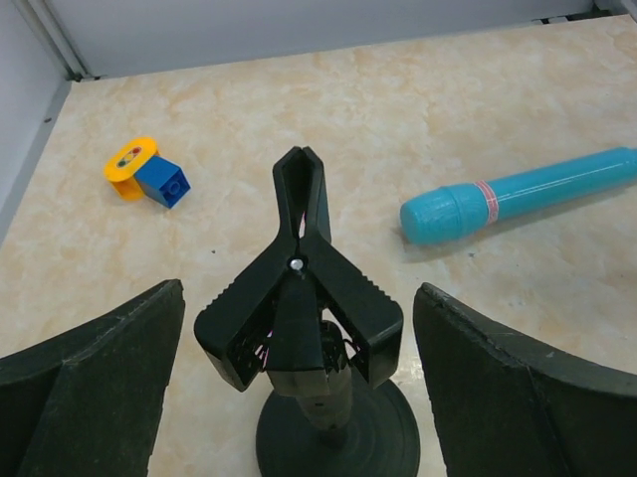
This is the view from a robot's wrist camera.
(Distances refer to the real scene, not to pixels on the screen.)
Question: Measure point (157, 390) to point (440, 396), straight line. Reply in plain English.
Answer: As the crow flies, point (157, 390) to point (440, 396) is 8.0cm.

Question: Measure point (39, 280) to point (488, 169), straight line. Reply in plain English.
Answer: As the crow flies, point (39, 280) to point (488, 169) is 43.9cm.

Question: Measure point (479, 259) to point (62, 191), straight line. Reply in plain English.
Answer: As the crow flies, point (479, 259) to point (62, 191) is 42.9cm.

Question: In this image, which is closer: point (62, 191) or point (225, 401)? Reply in plain English.
Answer: Checking point (62, 191) against point (225, 401), the one with less depth is point (225, 401).

Question: Farther one, point (39, 280) or point (157, 390)? Reply in plain English.
Answer: Between point (157, 390) and point (39, 280), the one that lies farther from the camera is point (39, 280).

Question: Which of point (440, 396) and point (479, 259) is at the front, depth-wise? Reply in plain English.
Answer: Of point (440, 396) and point (479, 259), the one in front from the camera's view is point (440, 396).

Question: I want to know how far point (488, 169) is from the camera. Reply in plain English.
Answer: The distance from the camera to point (488, 169) comes out to 41.6cm.

